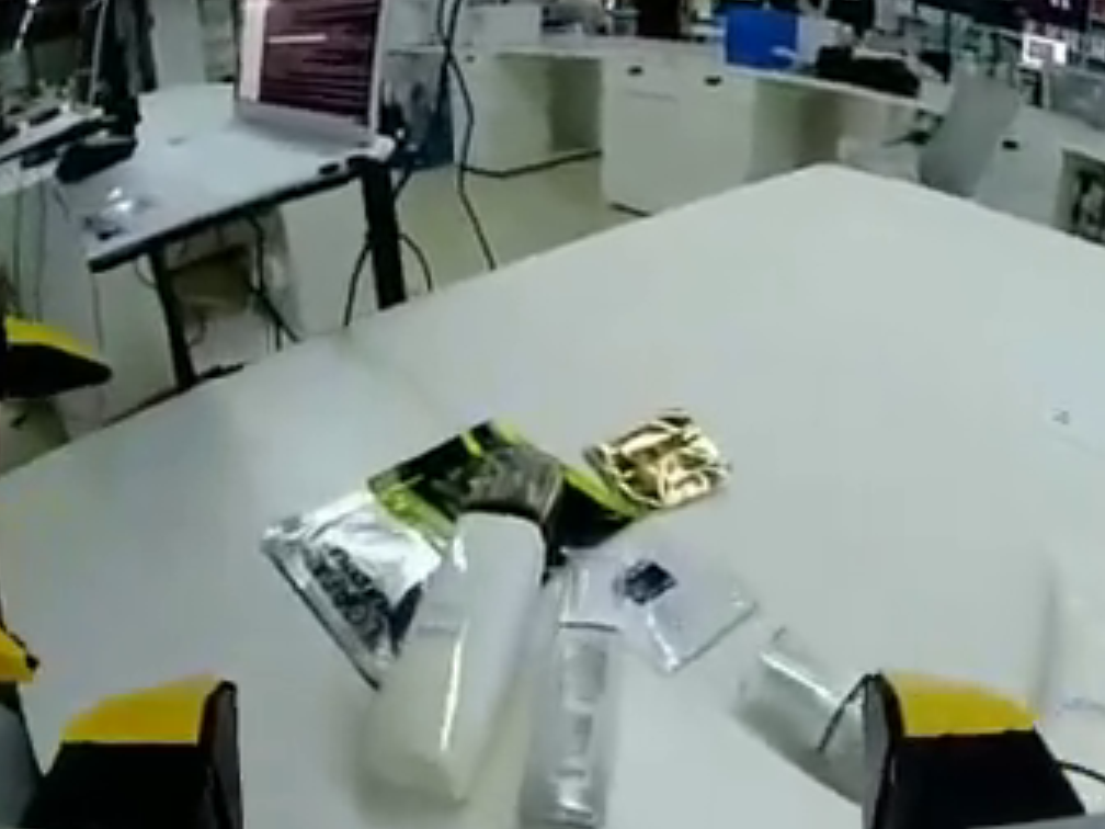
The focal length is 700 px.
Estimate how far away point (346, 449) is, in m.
0.413
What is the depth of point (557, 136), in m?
3.885
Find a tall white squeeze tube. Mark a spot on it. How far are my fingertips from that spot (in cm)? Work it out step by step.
Where the fingertips would meet: at (606, 665), depth ≈ 12.8 cm
Tall white squeeze tube: at (439, 705), depth ≈ 21.7 cm
Forward = object depth − fingertip depth = 21.7 − 12.8 = 8.9 cm
Right of the fingertips ≈ -4.8 cm
Down from the fingertips ≈ 5.5 cm
Total distance = √(forward² + right² + down²) = √(8.9² + (-4.8)² + 5.5²) = 11.5 cm
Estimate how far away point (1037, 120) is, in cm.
198.0
